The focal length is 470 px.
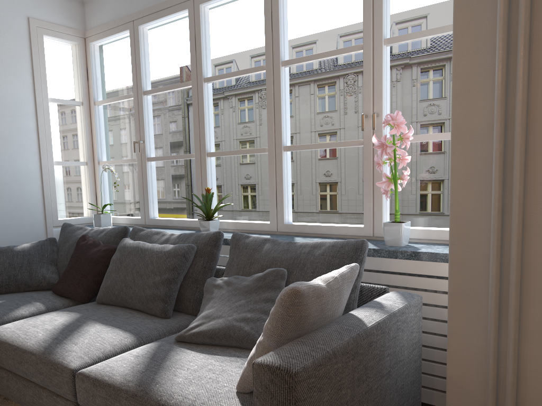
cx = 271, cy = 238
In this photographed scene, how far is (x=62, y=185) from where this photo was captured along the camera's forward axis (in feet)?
96.4

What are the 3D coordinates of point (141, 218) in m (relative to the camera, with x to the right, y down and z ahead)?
(-1.10, -0.17, 3.97)

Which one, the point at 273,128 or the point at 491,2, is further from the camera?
the point at 273,128

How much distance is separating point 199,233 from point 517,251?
184 centimetres

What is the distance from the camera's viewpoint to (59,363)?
6.68ft

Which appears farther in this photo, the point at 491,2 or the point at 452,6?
the point at 452,6

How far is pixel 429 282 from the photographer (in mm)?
2222

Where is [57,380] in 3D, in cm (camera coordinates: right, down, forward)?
(-92, 61, 201)

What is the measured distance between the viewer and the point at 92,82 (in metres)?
4.18

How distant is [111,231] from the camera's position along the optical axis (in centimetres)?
327

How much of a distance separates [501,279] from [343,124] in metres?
60.1

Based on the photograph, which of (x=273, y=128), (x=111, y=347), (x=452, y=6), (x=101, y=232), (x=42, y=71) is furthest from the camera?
(x=452, y=6)

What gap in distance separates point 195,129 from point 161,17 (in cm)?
92

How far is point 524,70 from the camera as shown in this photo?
1314 mm

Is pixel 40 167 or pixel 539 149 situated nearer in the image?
pixel 539 149

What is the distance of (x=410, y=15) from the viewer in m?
52.9

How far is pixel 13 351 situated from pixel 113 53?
29.8 m

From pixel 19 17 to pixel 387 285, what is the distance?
352 cm

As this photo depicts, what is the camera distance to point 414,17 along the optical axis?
5269cm

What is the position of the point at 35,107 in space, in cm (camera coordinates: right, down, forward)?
(-194, -108, 385)

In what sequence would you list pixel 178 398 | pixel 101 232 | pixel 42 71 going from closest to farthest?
1. pixel 178 398
2. pixel 101 232
3. pixel 42 71

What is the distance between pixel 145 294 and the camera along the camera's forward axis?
2.61 m

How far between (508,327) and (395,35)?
59.4 meters
